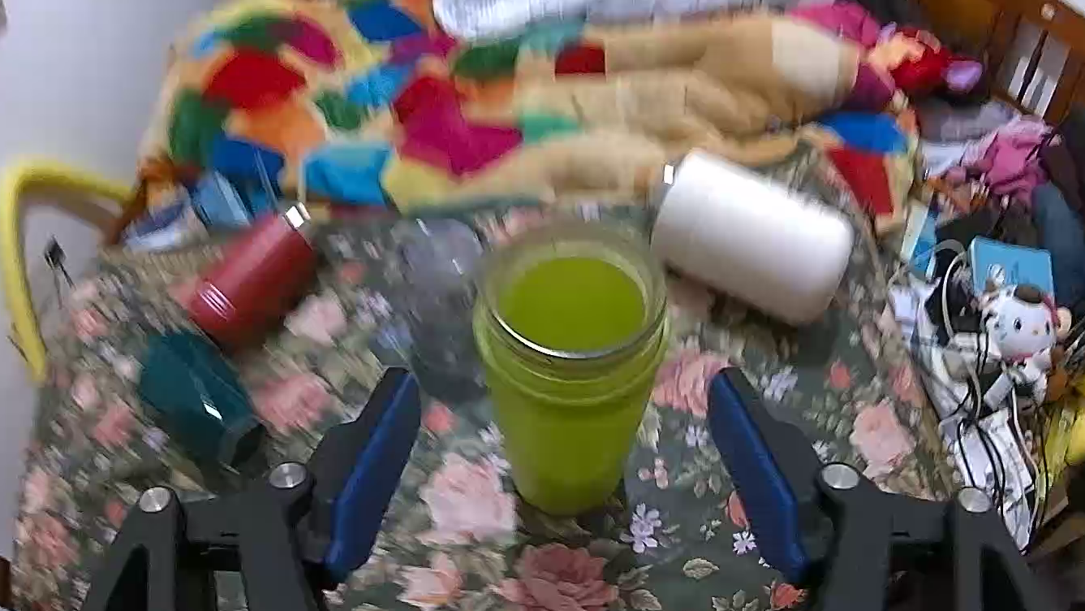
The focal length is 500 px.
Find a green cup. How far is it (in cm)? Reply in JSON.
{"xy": [570, 367], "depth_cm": 12.6}
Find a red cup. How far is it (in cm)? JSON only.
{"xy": [252, 286], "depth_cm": 30.5}
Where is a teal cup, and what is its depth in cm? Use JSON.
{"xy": [195, 392], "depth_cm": 22.9}
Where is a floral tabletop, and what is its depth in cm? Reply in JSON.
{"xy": [565, 603], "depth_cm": 21.6}
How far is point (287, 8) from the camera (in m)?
0.767
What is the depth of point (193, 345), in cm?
25.4
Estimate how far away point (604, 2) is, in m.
0.797
